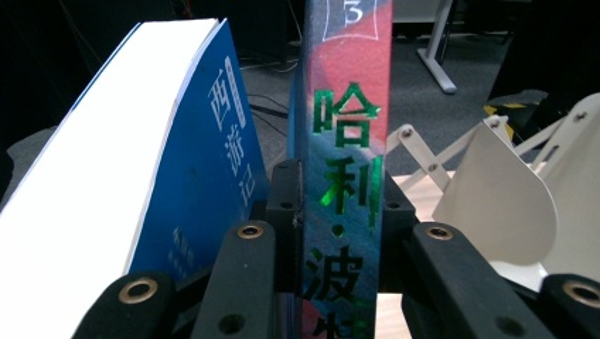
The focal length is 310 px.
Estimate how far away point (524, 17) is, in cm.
113.2
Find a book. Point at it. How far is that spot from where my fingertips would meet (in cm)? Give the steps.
Where the fingertips would meet: at (325, 189), depth: about 11.4 cm
Book: at (340, 100), depth: about 6.6 cm
Forward = object depth - fingertip depth = 6.6 - 11.4 = -4.8 cm
Right of the fingertips: about -0.1 cm
Down from the fingertips: about -2.2 cm
Straight-line distance = sqrt(forward^2 + right^2 + down^2) = sqrt((-4.8)^2 + (-0.1)^2 + (-2.2)^2) = 5.3 cm
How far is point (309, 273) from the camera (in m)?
0.07
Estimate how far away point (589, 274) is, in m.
0.27
